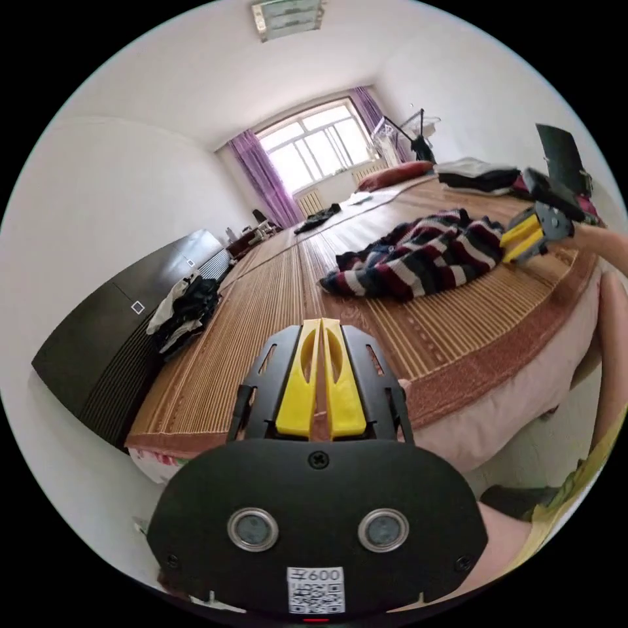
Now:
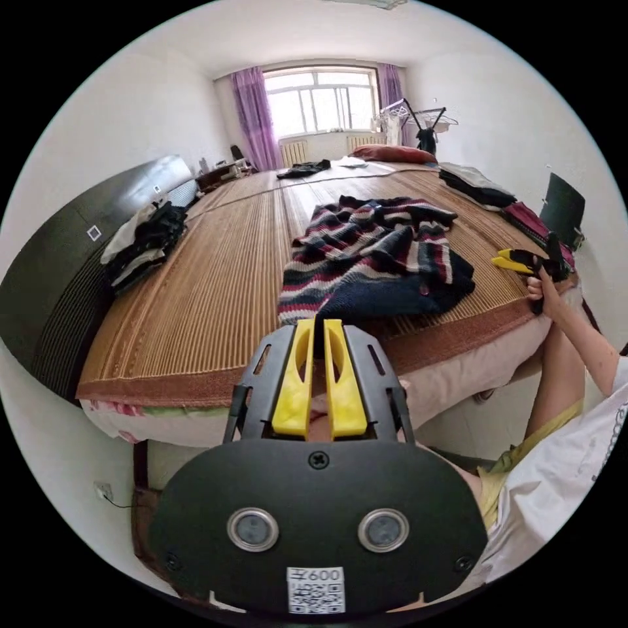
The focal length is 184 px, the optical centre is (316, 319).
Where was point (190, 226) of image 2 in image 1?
[224, 294]
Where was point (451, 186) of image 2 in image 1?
[453, 186]
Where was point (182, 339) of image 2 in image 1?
[211, 401]
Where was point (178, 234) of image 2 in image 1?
[214, 303]
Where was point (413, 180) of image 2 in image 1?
[417, 195]
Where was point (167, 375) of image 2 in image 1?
[199, 433]
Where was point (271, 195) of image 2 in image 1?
[289, 253]
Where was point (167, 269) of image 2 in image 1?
[204, 337]
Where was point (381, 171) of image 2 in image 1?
[386, 197]
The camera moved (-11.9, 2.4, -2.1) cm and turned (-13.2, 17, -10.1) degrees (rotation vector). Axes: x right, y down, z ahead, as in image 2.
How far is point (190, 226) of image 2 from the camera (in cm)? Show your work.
Match in image 1: (224, 294)
Lens distortion: too large to triangulate
Depth ≈ 98.5 cm
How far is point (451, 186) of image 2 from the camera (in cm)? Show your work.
Match in image 1: (453, 186)
Lens distortion: too large to triangulate
Depth ≈ 79.8 cm
